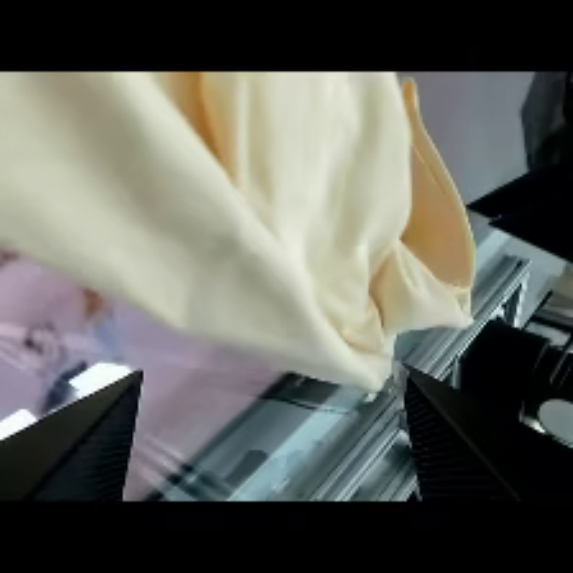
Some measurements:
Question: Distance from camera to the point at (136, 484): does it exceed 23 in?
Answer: no

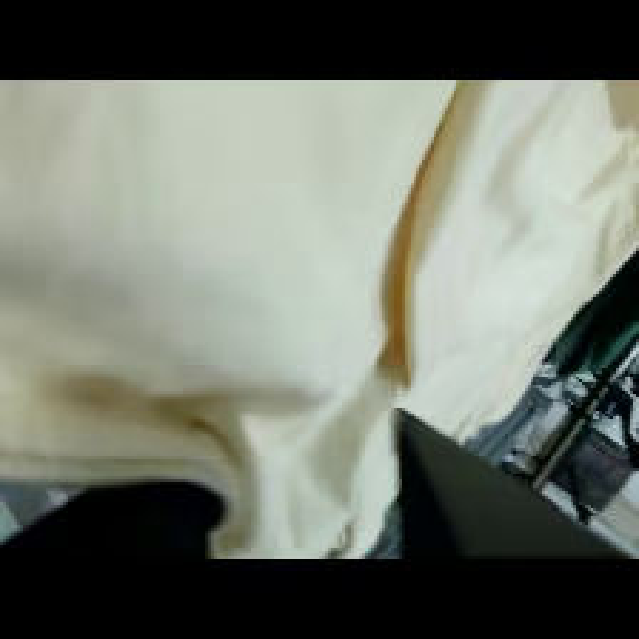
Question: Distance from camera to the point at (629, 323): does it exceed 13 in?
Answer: yes

